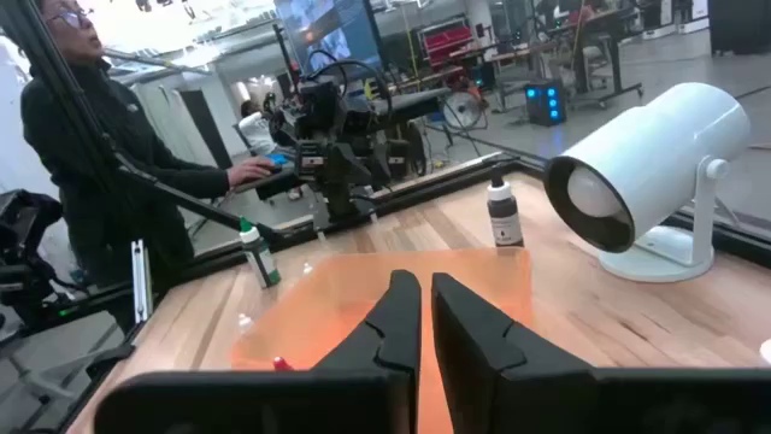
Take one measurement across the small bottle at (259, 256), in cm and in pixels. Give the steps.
True size: about 12.2 cm
Endpoints: (242, 217), (271, 284)
Size in the image = sqrt((271 - 242)^2 + (284 - 217)^2) = 73 px
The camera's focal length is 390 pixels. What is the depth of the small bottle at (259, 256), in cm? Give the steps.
Distance = focal length * true size / size in the image = 390 * 12.2 / 73 = 65.2 cm
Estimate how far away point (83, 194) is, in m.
0.761
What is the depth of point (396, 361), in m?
0.060
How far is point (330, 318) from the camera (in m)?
0.474
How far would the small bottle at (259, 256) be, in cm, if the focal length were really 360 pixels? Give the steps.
Distance = focal length * true size / size in the image = 360 * 12.2 / 73 = 60.2 cm
